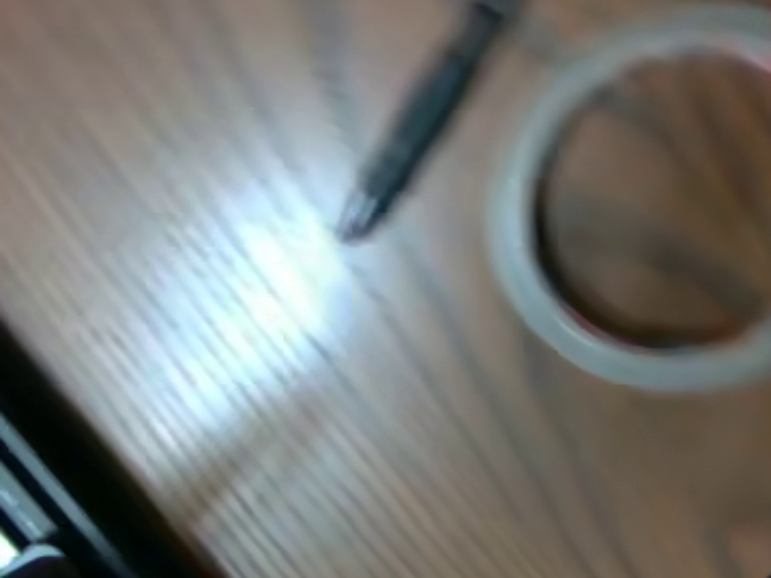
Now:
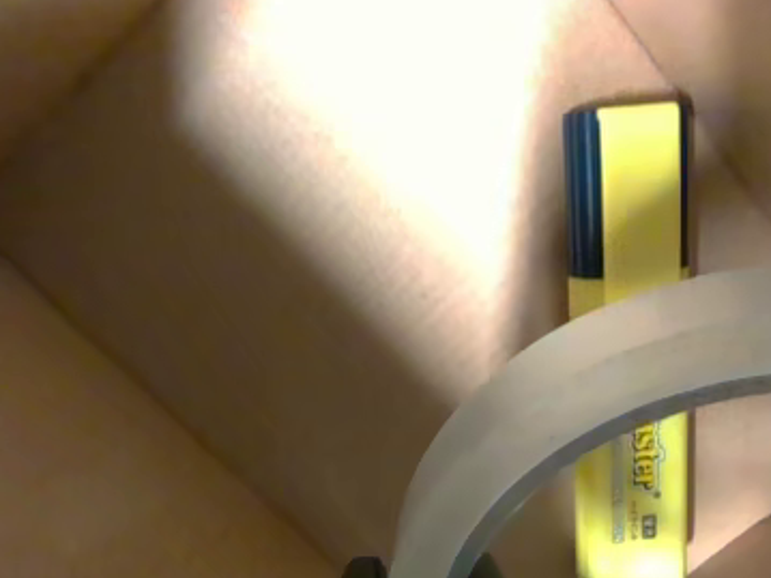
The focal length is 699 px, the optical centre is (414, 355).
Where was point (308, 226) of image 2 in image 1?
out of view
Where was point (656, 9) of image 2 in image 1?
out of view
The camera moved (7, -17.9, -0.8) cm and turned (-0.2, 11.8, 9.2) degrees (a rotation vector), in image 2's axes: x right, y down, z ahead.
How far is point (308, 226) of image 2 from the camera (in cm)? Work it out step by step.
Match in image 1: out of view, so can't triangulate
Depth by eye ≈ 15.1 cm
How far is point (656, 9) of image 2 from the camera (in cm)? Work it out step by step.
Match in image 1: out of view, so can't triangulate
Depth by eye ≈ 14.2 cm
